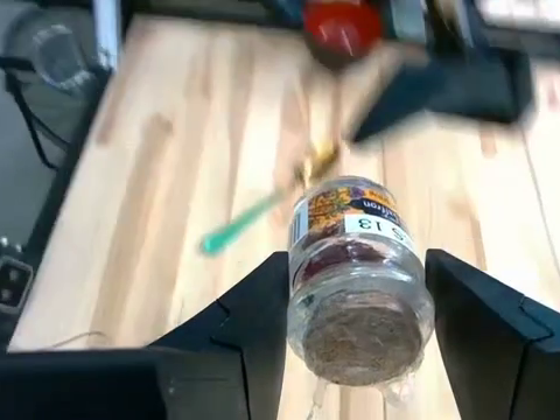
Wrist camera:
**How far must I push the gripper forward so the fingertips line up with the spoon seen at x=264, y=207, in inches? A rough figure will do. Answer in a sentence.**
Looking down the gripper's axis, the fingertips are behind the spoon seen at x=264, y=207 by 13 inches.

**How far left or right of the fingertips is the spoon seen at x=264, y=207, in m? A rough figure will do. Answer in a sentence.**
Relative to the jaws, the side-to-side position of the spoon seen at x=264, y=207 is 0.09 metres to the left.

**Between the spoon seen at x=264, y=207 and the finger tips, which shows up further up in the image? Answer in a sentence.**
In the image, the spoon seen at x=264, y=207 appears further up.

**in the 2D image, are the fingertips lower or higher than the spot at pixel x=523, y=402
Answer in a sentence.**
In the 2D image, the fingertips appear higher than the spot at pixel x=523, y=402.

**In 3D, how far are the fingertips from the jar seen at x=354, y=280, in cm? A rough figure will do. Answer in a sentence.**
The jar seen at x=354, y=280 is located 2 centimetres from the end effector's fingertips.

